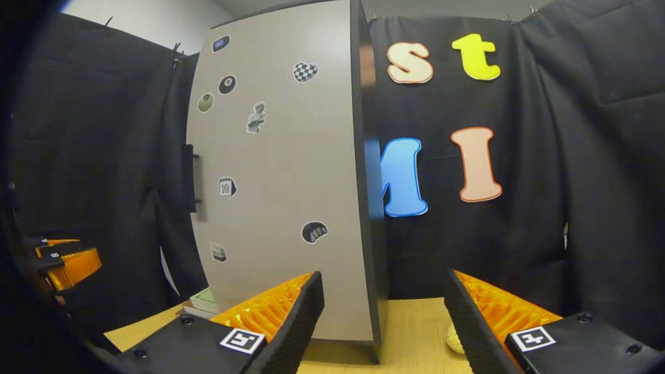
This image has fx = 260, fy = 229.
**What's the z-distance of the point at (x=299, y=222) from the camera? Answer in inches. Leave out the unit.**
18.0

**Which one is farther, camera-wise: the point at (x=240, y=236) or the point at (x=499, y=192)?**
point at (x=499, y=192)

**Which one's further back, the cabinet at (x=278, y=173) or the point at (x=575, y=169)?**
point at (x=575, y=169)

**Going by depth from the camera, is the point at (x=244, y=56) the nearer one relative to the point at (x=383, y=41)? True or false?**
True.

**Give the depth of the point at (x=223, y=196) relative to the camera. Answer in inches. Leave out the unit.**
19.4

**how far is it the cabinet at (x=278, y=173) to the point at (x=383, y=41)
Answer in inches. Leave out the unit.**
35.9

